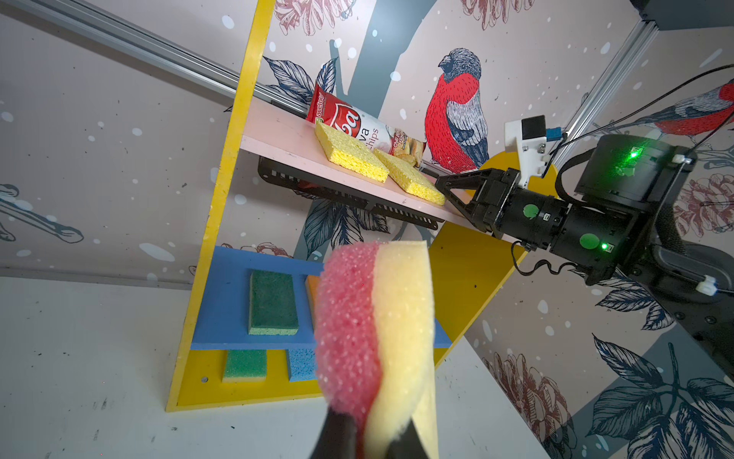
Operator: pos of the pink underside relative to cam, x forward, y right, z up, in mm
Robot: (73, -5, -36)
